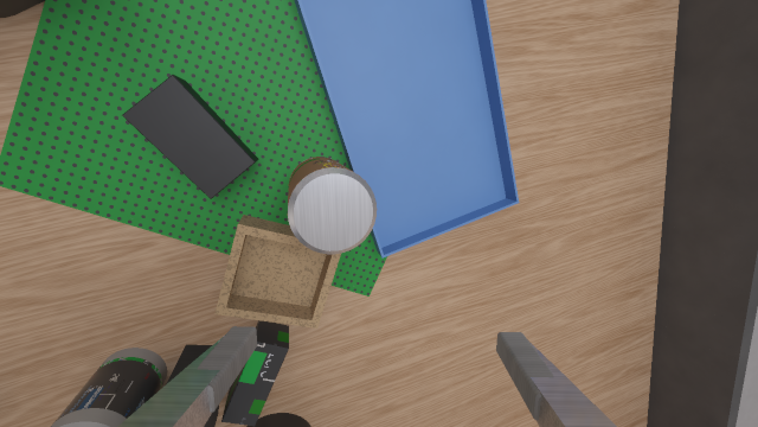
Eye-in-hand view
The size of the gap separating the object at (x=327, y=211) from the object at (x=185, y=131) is 0.03 metres.
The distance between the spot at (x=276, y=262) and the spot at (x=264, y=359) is 0.10 metres.
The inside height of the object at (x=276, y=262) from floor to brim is 0.03 metres.
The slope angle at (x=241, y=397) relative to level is 1 degree.
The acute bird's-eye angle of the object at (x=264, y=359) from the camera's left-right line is 65 degrees.
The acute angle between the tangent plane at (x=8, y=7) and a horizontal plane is 90 degrees.
